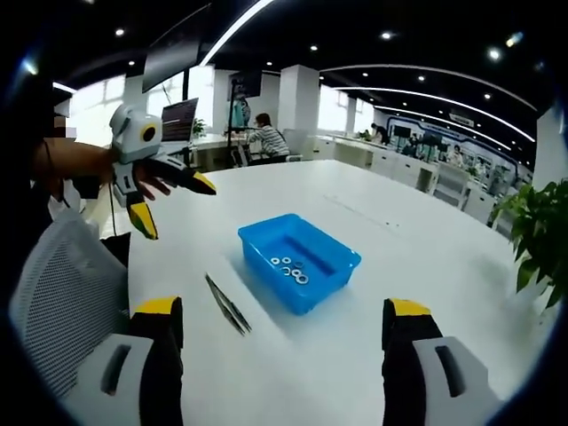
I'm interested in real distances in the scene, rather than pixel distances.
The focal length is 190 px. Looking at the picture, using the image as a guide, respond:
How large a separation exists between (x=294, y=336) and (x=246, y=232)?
0.603 feet

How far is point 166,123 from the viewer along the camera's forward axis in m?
0.796

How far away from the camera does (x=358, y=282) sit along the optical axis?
28.0 centimetres

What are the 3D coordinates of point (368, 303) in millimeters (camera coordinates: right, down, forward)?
(126, 130, 241)

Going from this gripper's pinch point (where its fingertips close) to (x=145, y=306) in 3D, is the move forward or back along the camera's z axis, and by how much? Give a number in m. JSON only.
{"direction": "back", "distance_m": 0.054}

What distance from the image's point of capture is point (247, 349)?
0.174 meters

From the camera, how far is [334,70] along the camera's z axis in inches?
137.49

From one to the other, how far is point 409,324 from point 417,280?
0.290 metres

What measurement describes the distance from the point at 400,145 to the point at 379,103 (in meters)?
2.200

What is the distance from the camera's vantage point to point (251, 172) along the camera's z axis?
0.809 metres

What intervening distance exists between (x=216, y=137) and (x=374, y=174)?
2.470 metres

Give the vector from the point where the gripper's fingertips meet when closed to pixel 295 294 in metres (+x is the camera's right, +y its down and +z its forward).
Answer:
(0.008, 0.027, 0.077)

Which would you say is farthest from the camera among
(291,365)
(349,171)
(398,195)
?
(349,171)

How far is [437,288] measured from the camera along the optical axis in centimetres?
24.8

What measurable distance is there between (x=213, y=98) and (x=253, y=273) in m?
4.452

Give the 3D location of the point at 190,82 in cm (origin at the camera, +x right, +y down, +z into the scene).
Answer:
(-207.4, -292.3, 292.4)

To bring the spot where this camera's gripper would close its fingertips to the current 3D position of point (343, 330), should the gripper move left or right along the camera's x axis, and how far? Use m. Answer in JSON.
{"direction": "right", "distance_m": 0.070}

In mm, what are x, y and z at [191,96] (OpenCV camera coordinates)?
(-2048, -2623, 3081)

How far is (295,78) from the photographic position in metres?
3.377

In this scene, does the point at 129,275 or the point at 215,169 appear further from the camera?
the point at 215,169

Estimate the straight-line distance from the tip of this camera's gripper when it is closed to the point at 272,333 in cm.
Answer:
11.0

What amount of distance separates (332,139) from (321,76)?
2450 mm

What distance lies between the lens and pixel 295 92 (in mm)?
3504

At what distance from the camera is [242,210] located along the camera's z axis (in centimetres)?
47.9

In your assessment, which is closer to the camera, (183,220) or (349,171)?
(183,220)

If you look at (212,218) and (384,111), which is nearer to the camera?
(212,218)

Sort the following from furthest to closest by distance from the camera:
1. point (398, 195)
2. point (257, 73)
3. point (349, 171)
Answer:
point (257, 73) → point (349, 171) → point (398, 195)
